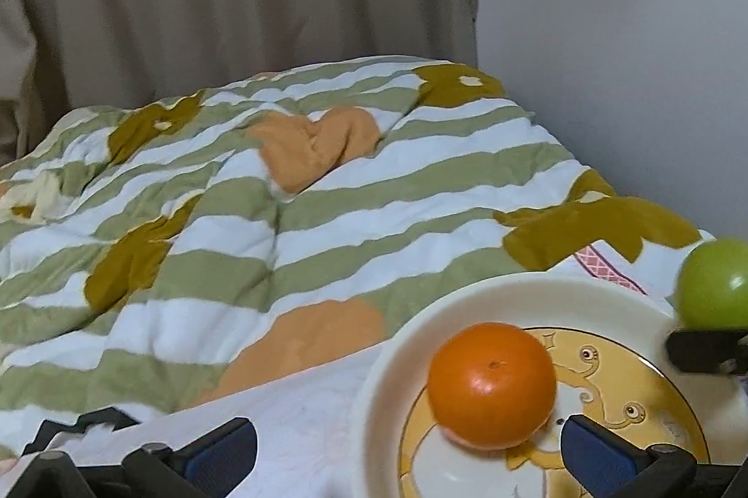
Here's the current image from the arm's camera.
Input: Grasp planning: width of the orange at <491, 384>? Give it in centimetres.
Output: ~5.9cm
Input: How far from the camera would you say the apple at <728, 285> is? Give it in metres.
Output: ~0.159m
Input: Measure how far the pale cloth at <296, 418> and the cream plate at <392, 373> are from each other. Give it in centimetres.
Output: ~6.3cm
